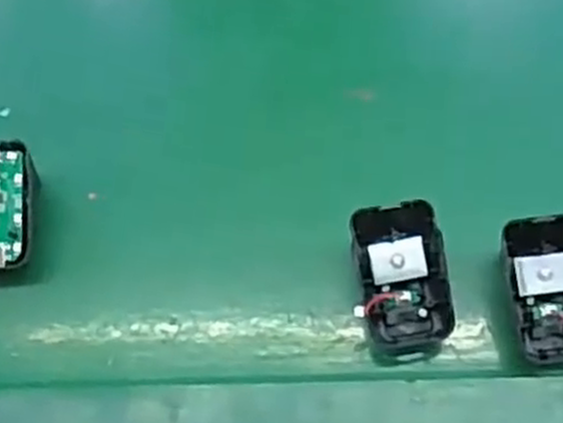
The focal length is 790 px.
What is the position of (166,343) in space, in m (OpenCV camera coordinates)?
(-0.060, 0.068, 0.424)

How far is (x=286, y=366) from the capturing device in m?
0.413

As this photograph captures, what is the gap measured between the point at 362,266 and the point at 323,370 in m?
0.056

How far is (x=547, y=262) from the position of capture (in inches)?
15.95

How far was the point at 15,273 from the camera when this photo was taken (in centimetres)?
44.6

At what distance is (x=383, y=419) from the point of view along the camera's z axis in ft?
1.283

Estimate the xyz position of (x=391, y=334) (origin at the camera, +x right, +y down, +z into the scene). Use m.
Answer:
(0.056, 0.062, 0.407)

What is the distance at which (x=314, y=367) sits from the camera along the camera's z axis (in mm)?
410

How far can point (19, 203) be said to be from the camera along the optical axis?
1.434 feet

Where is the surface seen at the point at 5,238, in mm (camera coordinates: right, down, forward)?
(-148, 14, 431)

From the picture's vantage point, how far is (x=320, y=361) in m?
0.411

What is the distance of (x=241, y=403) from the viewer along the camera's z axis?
1.302 ft

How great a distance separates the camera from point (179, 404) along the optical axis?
39.7 cm
